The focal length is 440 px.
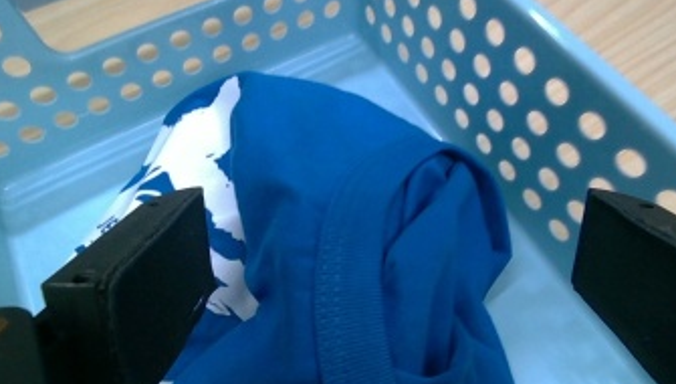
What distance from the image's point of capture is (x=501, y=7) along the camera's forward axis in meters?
0.14

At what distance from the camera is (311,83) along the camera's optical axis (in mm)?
176

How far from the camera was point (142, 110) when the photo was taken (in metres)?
0.21

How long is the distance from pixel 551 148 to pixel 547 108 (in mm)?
15

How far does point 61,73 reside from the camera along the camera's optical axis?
182mm

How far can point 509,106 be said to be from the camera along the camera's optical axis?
0.512 ft

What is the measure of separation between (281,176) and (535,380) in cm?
11.9

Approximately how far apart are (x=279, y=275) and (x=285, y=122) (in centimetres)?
5.1

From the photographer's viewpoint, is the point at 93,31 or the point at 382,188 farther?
the point at 93,31

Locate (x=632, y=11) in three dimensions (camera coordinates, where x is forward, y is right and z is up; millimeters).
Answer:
(244, 171, 105)

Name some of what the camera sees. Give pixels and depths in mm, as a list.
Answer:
- blue garment (352,249): 118 mm
- perforated basket wall (533,128): 149 mm

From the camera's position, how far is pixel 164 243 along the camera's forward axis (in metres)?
0.08

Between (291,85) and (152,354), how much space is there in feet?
0.37

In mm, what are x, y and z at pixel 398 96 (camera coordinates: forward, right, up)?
(220, 31, 48)

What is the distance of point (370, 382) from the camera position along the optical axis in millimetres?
104

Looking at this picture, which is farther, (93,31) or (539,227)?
(93,31)

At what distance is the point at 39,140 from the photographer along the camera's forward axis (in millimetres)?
198
